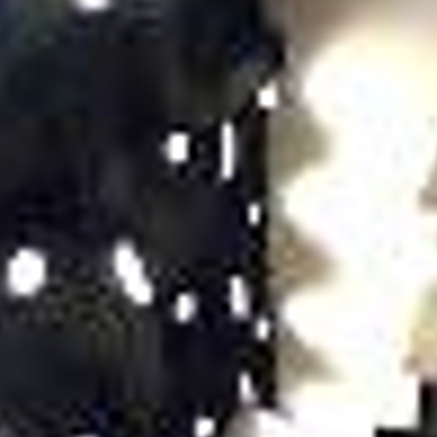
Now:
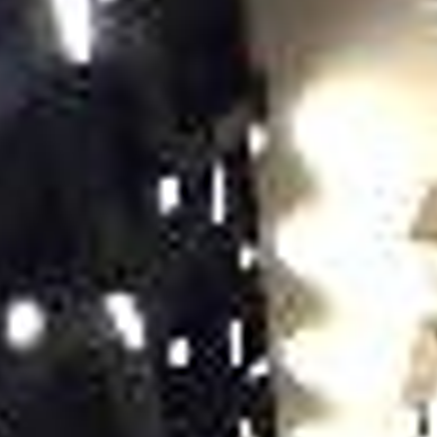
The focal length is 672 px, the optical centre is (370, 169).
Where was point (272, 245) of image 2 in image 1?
[280, 202]
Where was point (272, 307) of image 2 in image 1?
[276, 266]
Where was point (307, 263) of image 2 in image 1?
[315, 223]
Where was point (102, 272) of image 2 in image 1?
[107, 224]
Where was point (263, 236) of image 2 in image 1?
[271, 193]
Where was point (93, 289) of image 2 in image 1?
[97, 241]
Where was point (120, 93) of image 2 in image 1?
[130, 43]
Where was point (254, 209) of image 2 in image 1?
[262, 166]
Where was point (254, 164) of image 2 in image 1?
[263, 121]
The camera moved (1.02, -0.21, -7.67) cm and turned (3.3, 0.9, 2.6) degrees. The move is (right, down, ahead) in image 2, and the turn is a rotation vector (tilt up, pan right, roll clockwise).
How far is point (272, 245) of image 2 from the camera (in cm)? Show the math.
In image 1: (280, 202)
Lens distortion: small
Corrected for the turn = (280, 202) rotated by (-3.3, -0.9, -2.6) degrees = (271, 245)
Parallax in x = 271 - 272 = -1 px, too small to triangulate
Depth by eye ≈ 619.8 cm
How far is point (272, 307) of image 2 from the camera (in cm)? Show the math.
In image 1: (276, 266)
Lens distortion: small
Corrected for the turn = (276, 266) rotated by (-3.3, -0.9, -2.6) degrees = (270, 311)
Parallax in y = 311 - 307 = 4 px, too small to triangulate
Depth by eye ≈ 638.5 cm
